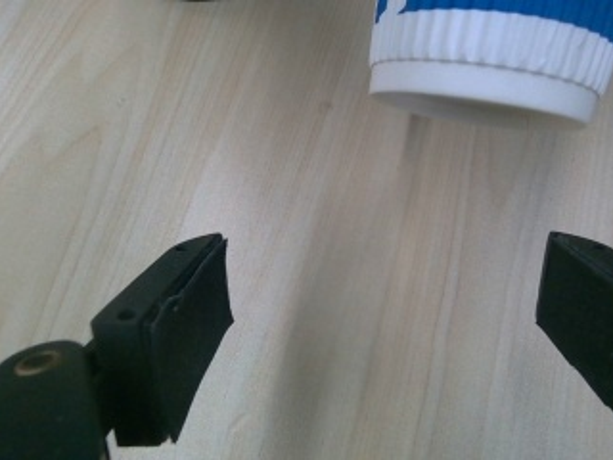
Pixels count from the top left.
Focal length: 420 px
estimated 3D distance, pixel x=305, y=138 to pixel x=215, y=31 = 7 centimetres.
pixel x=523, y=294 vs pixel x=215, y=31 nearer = Pixel x=523, y=294.
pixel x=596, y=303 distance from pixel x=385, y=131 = 12 centimetres.
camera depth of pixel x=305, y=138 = 17 centimetres.
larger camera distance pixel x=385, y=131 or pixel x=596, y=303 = Pixel x=385, y=131.
